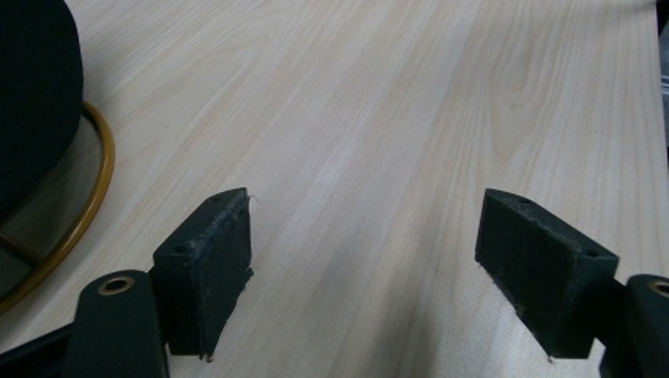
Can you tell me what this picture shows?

Two black gripper fingers are held open over a pale wood-grain surface, with a dark rounded object and a curved golden-brown rim at the left edge.

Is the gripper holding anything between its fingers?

No, there is nothing between the gripper's fingers.

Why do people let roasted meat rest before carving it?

Resting helps the meat keep more of its juices when it is cut.

please estimate depth for the surface at x=336, y=145

17.6 cm

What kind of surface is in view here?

A light wood-grain tabletop

